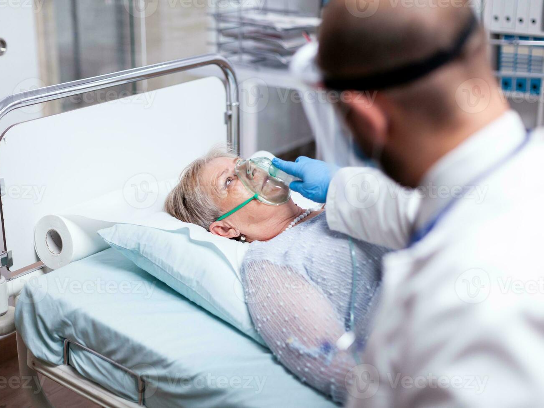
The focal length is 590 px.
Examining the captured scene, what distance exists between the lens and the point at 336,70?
0.73m

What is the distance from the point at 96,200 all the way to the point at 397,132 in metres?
1.20

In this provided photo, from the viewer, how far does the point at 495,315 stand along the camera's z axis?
0.66m

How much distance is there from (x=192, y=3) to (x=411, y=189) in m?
2.68

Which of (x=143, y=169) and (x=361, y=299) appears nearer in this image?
(x=361, y=299)

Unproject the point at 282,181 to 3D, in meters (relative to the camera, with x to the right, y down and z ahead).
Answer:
(0.03, -0.06, 1.64)

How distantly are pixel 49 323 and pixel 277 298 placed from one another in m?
0.61

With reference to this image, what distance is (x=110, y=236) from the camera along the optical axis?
5.17 ft

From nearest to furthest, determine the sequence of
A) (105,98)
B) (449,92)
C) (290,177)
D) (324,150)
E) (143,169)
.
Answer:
1. (449,92)
2. (324,150)
3. (290,177)
4. (143,169)
5. (105,98)

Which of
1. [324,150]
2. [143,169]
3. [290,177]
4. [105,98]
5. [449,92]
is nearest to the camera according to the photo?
[449,92]

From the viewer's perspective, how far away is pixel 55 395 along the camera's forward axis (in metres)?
2.01

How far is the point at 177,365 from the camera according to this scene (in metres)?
1.25

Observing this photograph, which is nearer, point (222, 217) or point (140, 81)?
point (222, 217)

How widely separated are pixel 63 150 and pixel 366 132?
3.74ft

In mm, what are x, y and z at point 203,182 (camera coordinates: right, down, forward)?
(-195, -62, 1675)

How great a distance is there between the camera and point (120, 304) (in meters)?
1.46

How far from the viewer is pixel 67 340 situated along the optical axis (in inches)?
57.5

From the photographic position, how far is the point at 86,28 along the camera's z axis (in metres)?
2.81

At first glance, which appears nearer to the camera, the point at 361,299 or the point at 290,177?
the point at 361,299

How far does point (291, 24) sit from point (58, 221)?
1707mm

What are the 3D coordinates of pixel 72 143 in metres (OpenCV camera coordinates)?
(-0.57, -0.17, 1.67)

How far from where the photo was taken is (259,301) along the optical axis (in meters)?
1.31

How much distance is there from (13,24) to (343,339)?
1.63 meters
